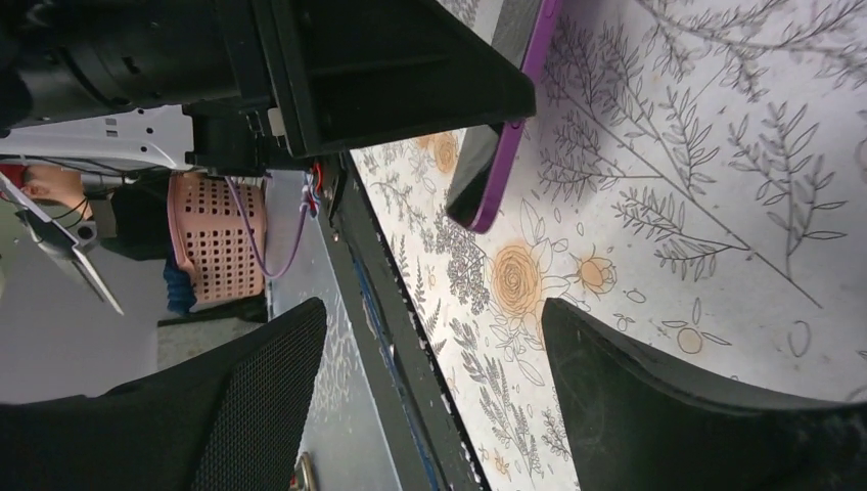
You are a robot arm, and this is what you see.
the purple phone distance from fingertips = 6.8 cm.
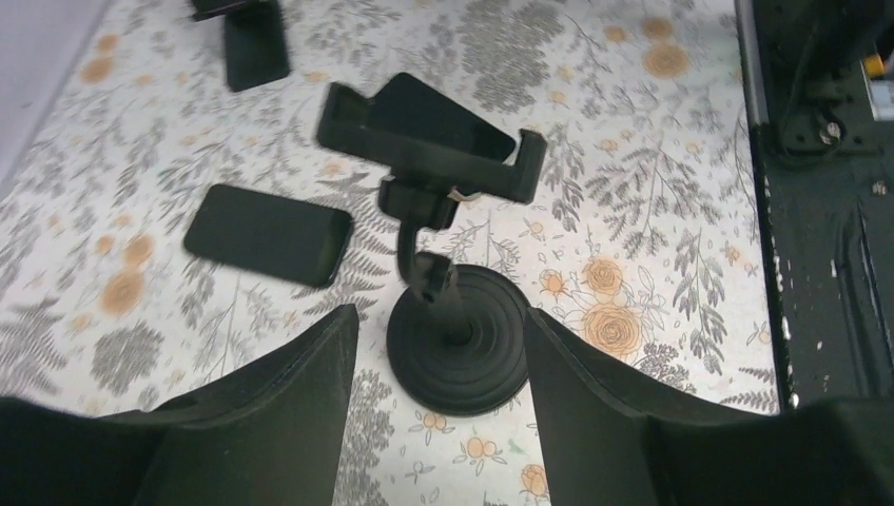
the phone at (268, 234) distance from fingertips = 28.8 cm.
